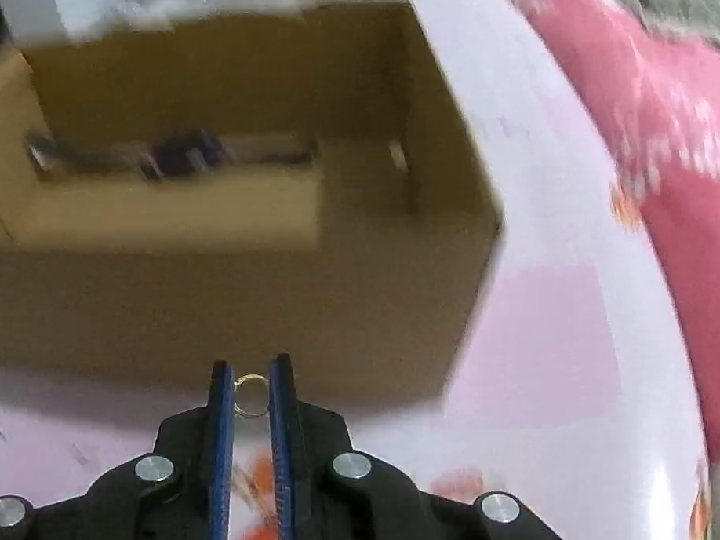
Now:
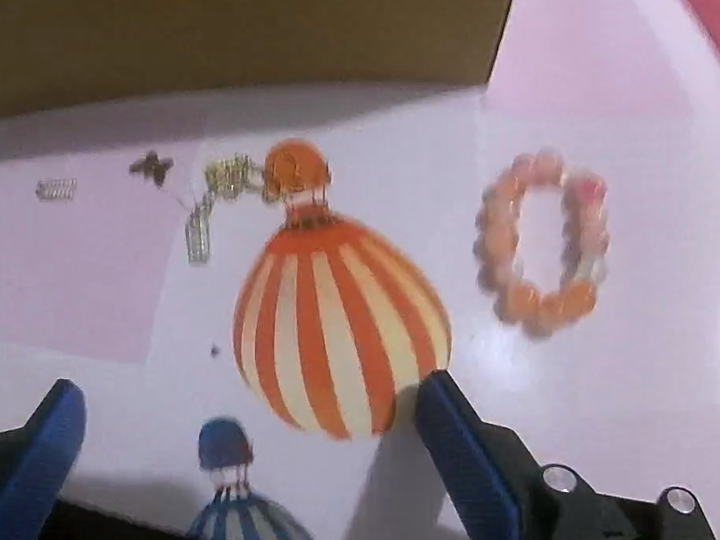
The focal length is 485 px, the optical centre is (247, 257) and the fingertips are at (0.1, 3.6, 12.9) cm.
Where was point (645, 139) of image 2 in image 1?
[572, 439]
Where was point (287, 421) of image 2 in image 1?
out of view
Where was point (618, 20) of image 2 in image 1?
[580, 308]
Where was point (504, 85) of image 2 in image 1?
[462, 394]
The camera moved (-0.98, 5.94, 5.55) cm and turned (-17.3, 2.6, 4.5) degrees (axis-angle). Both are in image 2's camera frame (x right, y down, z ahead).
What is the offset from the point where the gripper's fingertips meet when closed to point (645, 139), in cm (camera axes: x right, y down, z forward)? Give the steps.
Match in image 1: (572, 439)
Lens distortion: too large to triangulate
Depth: about 12.7 cm
Right of the camera: about 14.5 cm
Down from the camera: about -4.3 cm
Offset = (right, down, depth) - fingertips = (14.5, -4.3, 12.7) - (0.1, 3.6, 12.9) = (14.4, -7.9, -0.2) cm
Would closing now pinch that exact spot? no
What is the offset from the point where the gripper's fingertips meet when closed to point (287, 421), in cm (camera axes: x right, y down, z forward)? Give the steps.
Match in image 1: out of view, so can't triangulate
Depth: about 12.1 cm
Right of the camera: about 1.0 cm
Down from the camera: about 4.3 cm
Offset = (right, down, depth) - fingertips = (1.0, 4.3, 12.1) - (0.1, 3.6, 12.9) = (0.9, 0.7, -0.8) cm
Would closing now pinch that exact spot? yes
